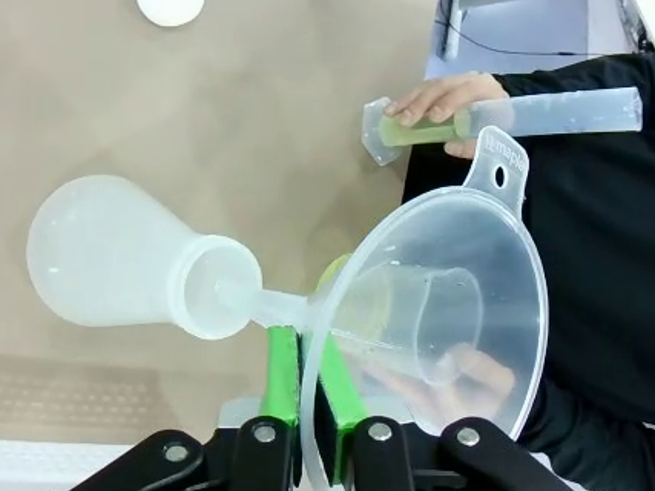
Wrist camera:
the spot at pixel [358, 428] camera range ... 0.105 m.
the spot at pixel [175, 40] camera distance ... 0.393 m.
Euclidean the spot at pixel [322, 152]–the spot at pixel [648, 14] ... 1.469 m.
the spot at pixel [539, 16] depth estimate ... 2.773 m.
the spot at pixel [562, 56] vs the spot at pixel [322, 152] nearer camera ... The spot at pixel [322, 152].
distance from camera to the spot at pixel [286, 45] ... 0.466 m.
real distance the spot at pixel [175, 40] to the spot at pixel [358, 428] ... 0.367 m.
